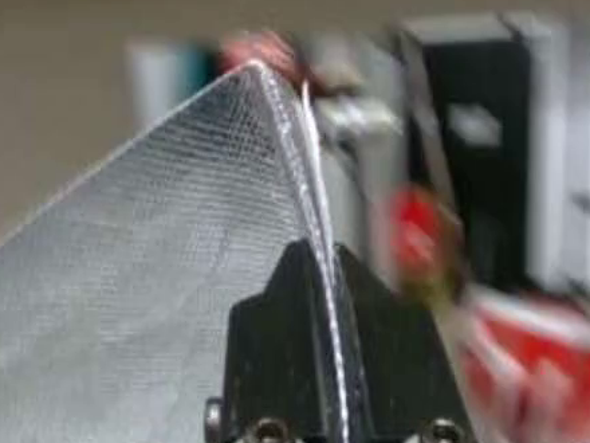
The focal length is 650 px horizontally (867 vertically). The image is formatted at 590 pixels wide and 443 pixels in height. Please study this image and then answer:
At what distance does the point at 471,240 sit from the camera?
2796 millimetres

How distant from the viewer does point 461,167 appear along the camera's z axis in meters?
2.775

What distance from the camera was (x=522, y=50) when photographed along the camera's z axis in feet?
8.676

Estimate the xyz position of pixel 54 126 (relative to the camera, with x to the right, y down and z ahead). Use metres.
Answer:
(-0.354, -0.103, 0.950)

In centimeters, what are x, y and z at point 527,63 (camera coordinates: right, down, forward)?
(92.4, -46.7, 266.7)

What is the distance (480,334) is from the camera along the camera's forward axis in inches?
50.54

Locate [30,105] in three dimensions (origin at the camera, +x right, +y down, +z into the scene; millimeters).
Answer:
(-392, -128, 956)

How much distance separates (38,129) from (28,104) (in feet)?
0.104

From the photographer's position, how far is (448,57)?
8.928 ft

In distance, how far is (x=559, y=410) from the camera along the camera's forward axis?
118.0cm

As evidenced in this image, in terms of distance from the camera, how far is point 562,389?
1179 millimetres

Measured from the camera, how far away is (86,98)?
0.934 m

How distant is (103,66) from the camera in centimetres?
92.4
